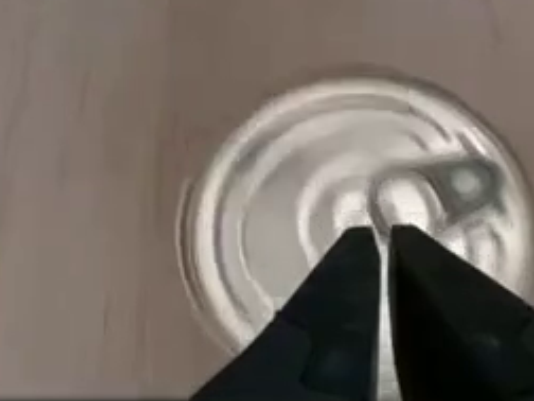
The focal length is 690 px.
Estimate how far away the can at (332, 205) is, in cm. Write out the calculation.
Real size ~ 10.7 cm
Edge pixels: (179, 235), (520, 169)
Size in pixels = sqrt((520 - 179)**2 + (235 - 169)**2) = 347 px
Distance = focal length * real size / size in pixels = 690 * 10.7 / 347 = 21.3 cm
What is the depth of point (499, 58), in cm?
23.2
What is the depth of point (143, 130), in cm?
22.8
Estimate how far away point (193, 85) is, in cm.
23.5
